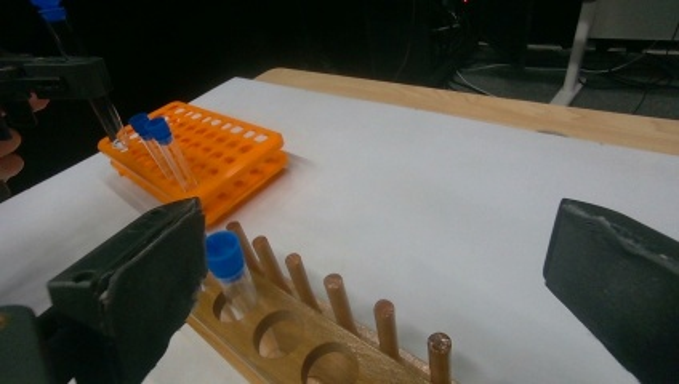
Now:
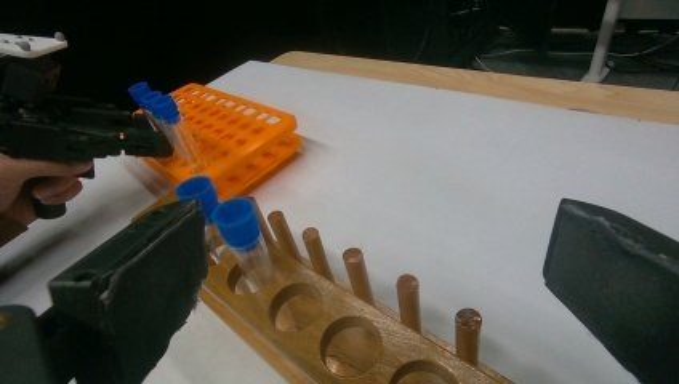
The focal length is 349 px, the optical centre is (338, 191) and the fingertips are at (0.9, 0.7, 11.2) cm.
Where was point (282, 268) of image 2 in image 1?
[266, 295]
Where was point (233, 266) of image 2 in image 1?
[218, 293]
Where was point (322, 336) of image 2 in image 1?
[303, 363]
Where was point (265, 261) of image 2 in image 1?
[249, 288]
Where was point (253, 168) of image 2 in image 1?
[242, 185]
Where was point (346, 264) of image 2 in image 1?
[327, 290]
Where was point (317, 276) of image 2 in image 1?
[299, 302]
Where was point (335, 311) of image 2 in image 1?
[316, 337]
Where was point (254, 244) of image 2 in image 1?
[238, 275]
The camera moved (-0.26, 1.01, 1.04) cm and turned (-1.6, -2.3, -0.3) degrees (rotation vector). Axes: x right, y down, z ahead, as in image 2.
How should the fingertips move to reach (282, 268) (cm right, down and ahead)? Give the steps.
Same point in image 1: (266, 295)
Lens distortion: small
With the camera's turn undone = (266, 295) rotated by (1.6, 2.3, 0.3) degrees = (280, 283)
Shift in y = 283 - 268 = 15 px
Pixels from centre = 283 - 191 = 92 px
Depth = (focal length * move down - pixels from centre * move ahead) / shift = (349 * 1.01 - 92 * 1.04) / 15 = (352.49 - 95.68) / 15 = 256.81 / 15 = 17.1 cm
Right of the camera = (x - centre x) * depth / focal length = (282 - 338) * 17.1 / 349 = -2.7 cm
Down from the camera = (y - centre y) * depth / focal length = (268 - 191) * 17.1 / 349 = 3.8 cm
Offset = (right, down, depth) - fingertips = (-2.7, 3.8, 17.1) - (0.9, 0.7, 11.2) = (-3.6, 3.1, 5.9) cm
If I closed now, would that point be between the fingertips? no
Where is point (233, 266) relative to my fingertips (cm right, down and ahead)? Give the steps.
Same point in image 1: (218, 293)
Lens distortion: small
With the camera's turn undone = (218, 293) rotated by (1.6, 2.3, 0.3) degrees = (234, 281)
Shift in y = 281 - 266 = 15 px
Pixels from centre = 281 - 191 = 90 px
Depth = (focal length * move down - pixels from centre * move ahead) / shift = (349 * 1.01 - 90 * 1.04) / 15 = (352.49 - 93.6) / 15 = 258.89 / 15 = 17.3 cm
Right of the camera = (x - centre x) * depth / focal length = (233 - 338) * 17.3 / 349 = -5.2 cm
Down from the camera = (y - centre y) * depth / focal length = (266 - 191) * 17.3 / 349 = 3.7 cm
Offset = (right, down, depth) - fingertips = (-5.2, 3.7, 17.3) - (0.9, 0.7, 11.2) = (-6.1, 3.0, 6.1) cm
If I closed now, would that point be between the fingertips? no
